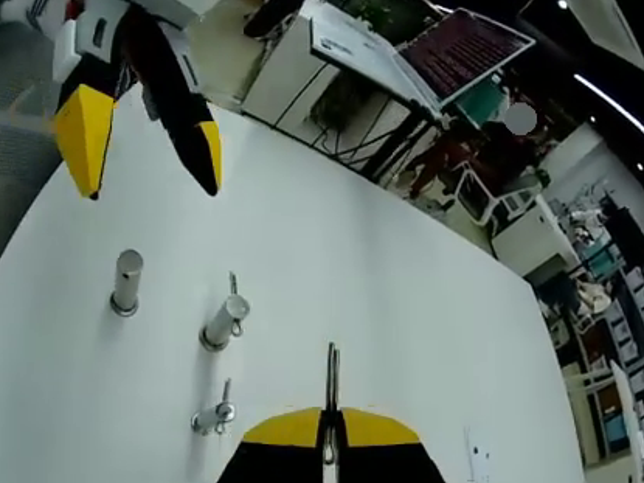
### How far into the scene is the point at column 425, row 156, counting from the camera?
232.3cm

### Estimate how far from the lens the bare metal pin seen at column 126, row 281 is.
20.2cm

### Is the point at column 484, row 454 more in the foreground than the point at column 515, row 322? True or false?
true

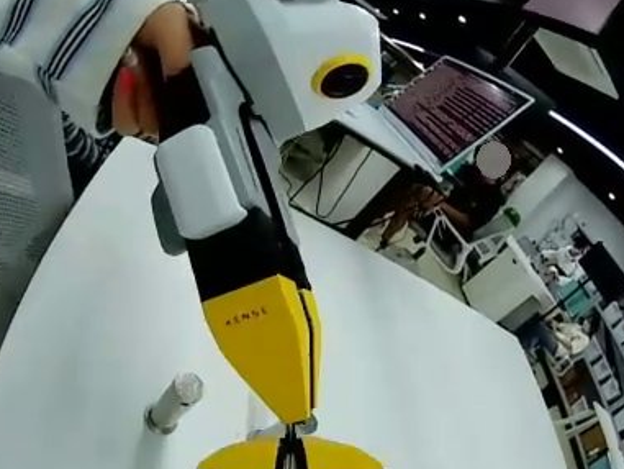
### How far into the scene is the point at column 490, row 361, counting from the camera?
67.3cm

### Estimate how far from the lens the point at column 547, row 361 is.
305.6cm

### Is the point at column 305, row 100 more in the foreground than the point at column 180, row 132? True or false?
false

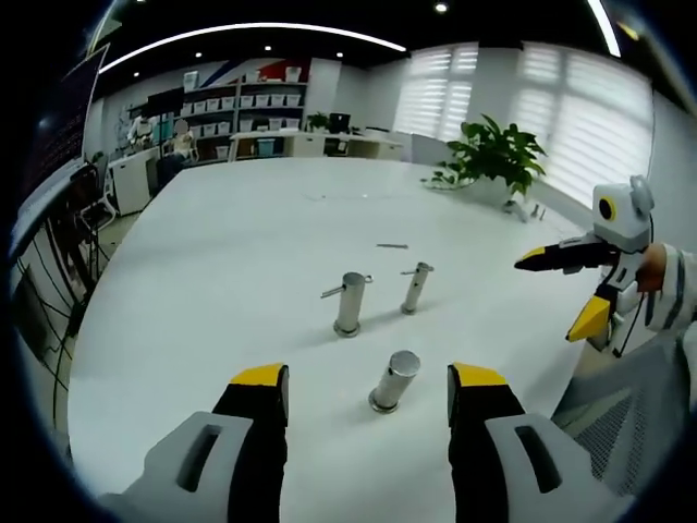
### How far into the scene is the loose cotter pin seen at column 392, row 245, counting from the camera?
38.1cm

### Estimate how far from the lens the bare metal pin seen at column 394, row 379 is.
13.2cm

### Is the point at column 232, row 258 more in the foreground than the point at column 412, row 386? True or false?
false

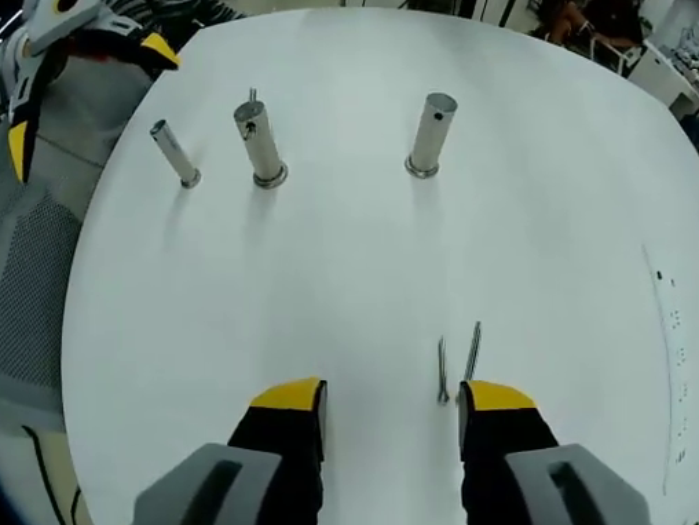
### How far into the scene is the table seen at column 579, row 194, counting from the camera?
20.4cm

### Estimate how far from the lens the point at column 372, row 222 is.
19.1cm

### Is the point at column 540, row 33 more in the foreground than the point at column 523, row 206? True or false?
false

